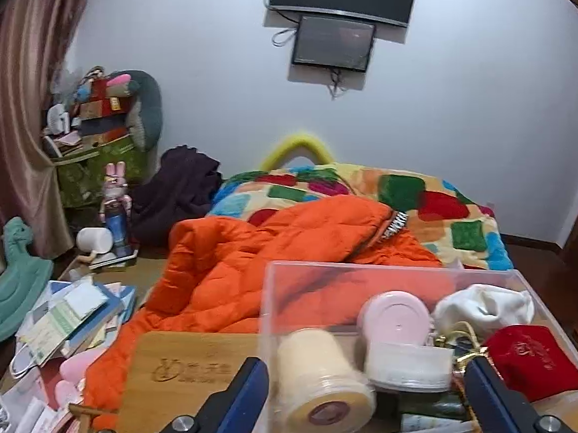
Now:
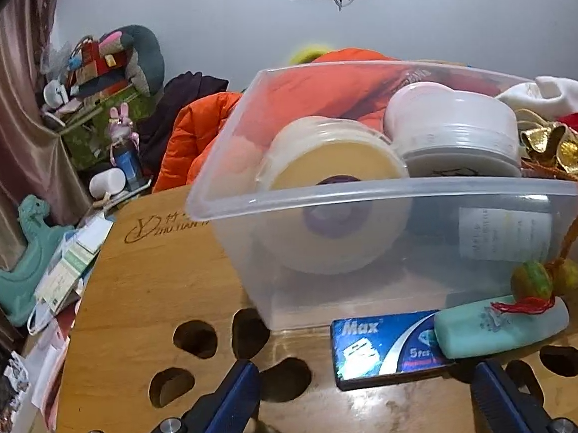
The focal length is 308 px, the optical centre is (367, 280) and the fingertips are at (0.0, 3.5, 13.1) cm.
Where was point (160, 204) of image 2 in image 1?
[181, 348]
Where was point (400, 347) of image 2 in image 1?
out of view
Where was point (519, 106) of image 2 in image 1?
[462, 317]
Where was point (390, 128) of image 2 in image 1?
[365, 333]
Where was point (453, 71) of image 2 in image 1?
[419, 275]
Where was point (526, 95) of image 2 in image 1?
[472, 302]
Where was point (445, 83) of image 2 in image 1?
[410, 289]
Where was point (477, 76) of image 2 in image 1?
[437, 276]
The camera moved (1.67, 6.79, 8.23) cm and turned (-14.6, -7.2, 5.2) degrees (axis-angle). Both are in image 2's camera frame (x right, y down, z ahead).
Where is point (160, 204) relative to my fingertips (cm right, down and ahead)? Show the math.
In image 1: (181, 348)
Lens distortion: too large to triangulate
Depth: about 18.4 cm
Right of the camera: about -15.2 cm
Down from the camera: about -5.6 cm
From the fingertips = (right, down, depth) - fingertips = (-15.2, -5.6, 18.4) - (0.0, 3.5, 13.1) = (-15.2, -9.1, 5.3) cm
Between the fingers? no
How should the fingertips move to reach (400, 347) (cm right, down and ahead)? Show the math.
In image 1: out of view, so can't triangulate
Depth: about 11.9 cm
Right of the camera = (x - centre x) * depth / focal length = (400 - 367) * 11.9 / 308 = 1.3 cm
Down from the camera = (y - centre y) * depth / focal length = (347 - 280) * 11.9 / 308 = 2.6 cm
From the fingertips = (right, down, depth) - fingertips = (1.3, 2.6, 11.9) - (0.0, 3.5, 13.1) = (1.3, -0.9, -1.2) cm
Between the fingers? maybe
